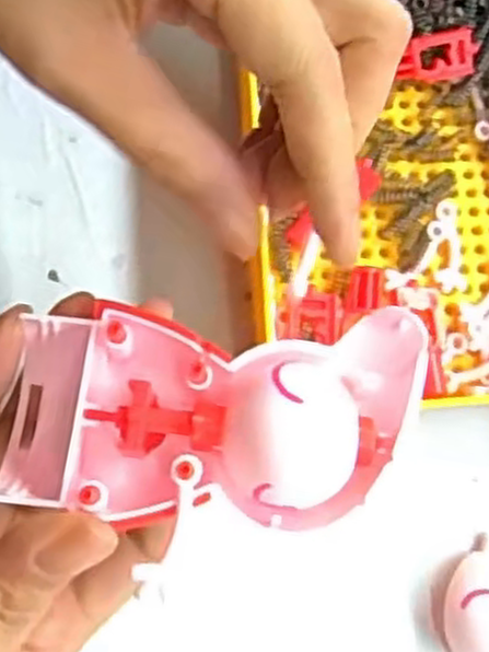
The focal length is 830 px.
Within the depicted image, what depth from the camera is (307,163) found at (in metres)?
0.175

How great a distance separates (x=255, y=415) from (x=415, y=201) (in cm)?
12.2

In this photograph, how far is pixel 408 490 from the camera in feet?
0.942

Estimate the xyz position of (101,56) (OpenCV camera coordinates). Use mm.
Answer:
(-31, -58, 172)

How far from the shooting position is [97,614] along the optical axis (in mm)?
235

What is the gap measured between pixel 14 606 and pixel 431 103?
0.698ft

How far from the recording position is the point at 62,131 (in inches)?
11.52

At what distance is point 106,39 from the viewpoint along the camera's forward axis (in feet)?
0.558

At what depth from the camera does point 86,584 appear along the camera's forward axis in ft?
0.766

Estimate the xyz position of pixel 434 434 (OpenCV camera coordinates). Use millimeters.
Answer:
(65, 35, 289)

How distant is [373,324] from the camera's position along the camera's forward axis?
21.5 cm

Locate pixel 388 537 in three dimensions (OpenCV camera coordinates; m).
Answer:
(0.048, 0.067, 0.285)

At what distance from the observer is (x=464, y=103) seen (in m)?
0.298

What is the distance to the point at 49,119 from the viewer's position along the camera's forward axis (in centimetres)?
29.3

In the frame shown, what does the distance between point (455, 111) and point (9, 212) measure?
0.165m

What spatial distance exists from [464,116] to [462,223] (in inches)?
1.63

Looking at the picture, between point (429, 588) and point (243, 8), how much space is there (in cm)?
20.4
